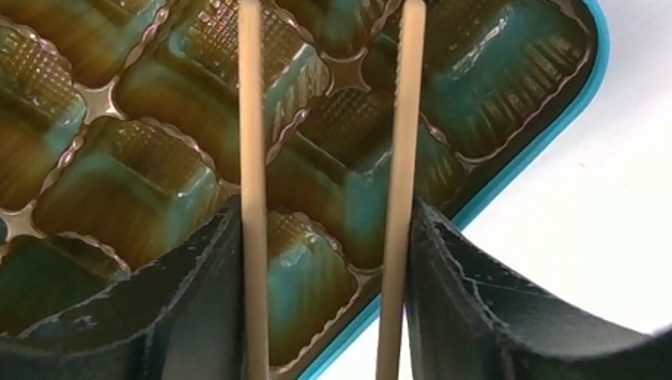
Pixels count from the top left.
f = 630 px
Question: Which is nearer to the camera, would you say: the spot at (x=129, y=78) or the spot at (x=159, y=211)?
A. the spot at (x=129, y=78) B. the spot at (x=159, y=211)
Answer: A. the spot at (x=129, y=78)

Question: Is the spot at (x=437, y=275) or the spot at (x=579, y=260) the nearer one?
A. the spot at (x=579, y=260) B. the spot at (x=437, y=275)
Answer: B. the spot at (x=437, y=275)

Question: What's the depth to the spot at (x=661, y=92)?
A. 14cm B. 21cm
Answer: B. 21cm

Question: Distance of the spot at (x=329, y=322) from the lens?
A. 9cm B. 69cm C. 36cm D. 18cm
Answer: D. 18cm

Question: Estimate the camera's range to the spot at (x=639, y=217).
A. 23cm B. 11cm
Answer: A. 23cm

